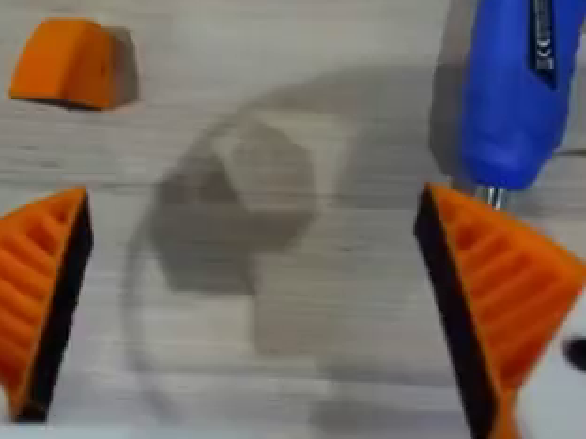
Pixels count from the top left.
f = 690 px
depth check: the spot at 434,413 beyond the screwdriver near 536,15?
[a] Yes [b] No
[a] Yes
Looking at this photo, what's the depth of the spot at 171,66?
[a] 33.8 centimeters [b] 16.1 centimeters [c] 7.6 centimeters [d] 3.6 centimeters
[a] 33.8 centimeters
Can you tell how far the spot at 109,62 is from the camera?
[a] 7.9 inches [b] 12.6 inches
[b] 12.6 inches
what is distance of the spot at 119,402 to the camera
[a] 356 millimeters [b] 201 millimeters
[a] 356 millimeters
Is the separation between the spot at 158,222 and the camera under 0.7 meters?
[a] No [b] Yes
[b] Yes
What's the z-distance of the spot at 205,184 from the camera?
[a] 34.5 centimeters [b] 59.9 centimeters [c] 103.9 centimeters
[a] 34.5 centimeters
